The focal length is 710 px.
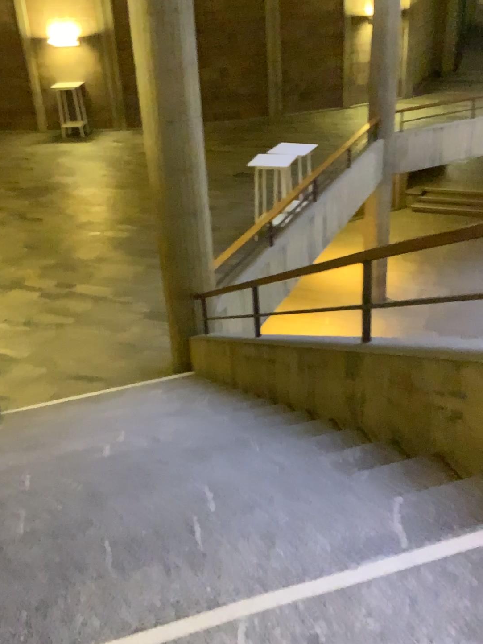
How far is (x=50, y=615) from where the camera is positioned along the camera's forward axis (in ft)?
6.11

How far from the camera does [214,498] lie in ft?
8.75

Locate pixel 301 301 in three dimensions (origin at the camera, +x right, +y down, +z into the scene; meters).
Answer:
(0.35, -0.12, 4.15)

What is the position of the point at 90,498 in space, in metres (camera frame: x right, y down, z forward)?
(-0.63, 0.74, 2.97)

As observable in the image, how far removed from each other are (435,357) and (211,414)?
223 centimetres

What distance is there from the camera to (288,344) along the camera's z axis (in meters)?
4.17

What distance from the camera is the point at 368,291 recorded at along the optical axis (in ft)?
10.7

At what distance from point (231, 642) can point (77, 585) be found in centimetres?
64

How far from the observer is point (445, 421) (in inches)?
100

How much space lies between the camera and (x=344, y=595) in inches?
65.1

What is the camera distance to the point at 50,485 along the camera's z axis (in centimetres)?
333

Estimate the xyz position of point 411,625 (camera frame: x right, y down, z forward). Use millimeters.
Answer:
(380, 677, 1572)

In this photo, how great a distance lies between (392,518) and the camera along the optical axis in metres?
2.11

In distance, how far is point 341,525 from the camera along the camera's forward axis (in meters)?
2.18

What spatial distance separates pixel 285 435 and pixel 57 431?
1829mm
